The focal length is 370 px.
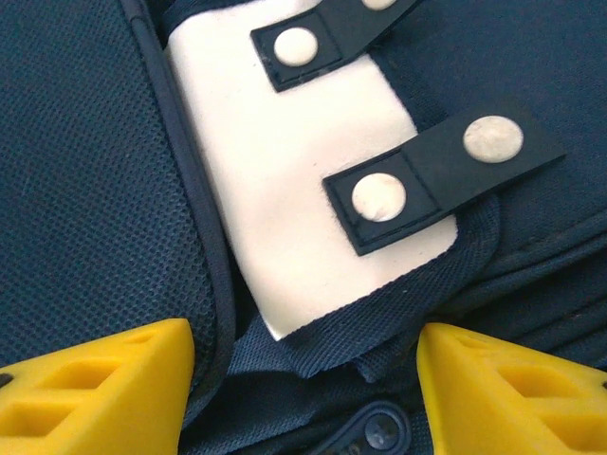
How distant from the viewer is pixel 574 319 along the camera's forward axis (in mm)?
95

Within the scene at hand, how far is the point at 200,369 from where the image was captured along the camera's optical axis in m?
0.095

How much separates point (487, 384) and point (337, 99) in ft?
0.271

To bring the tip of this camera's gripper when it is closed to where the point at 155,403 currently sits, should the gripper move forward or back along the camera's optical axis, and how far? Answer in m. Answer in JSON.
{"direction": "back", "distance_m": 0.022}

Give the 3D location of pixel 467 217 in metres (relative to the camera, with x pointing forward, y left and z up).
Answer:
(0.096, -0.043, 0.002)

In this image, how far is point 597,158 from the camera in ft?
0.323

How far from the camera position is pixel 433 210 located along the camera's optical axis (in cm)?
9.3

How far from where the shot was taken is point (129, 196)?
0.349 feet

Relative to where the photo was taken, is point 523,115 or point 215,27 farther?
point 215,27

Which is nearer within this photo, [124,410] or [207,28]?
[124,410]

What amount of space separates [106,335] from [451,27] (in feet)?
0.451

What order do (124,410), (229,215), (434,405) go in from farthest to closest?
(229,215), (434,405), (124,410)

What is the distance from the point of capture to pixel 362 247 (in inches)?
3.76

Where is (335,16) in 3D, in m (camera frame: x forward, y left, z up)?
(0.114, -0.010, 0.065)

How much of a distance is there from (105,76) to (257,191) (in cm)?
6.5

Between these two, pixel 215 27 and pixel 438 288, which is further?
pixel 215 27

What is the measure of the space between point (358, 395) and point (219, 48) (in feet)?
0.371

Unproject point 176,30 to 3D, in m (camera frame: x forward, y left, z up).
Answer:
(0.122, 0.042, 0.065)

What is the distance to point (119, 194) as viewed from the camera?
107 millimetres

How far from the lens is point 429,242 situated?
0.095m

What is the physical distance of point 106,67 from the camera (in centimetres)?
11.9

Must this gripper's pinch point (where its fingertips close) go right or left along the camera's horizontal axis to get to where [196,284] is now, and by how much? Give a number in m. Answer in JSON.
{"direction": "left", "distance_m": 0.029}

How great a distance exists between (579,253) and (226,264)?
0.089 meters

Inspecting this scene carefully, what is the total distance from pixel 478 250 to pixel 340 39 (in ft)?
0.243

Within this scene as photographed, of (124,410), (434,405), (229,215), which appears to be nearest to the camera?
(124,410)

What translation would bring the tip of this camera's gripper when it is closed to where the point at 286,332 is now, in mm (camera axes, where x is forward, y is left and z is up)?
(2, 5, 2)

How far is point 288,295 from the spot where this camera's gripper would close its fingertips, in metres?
0.013
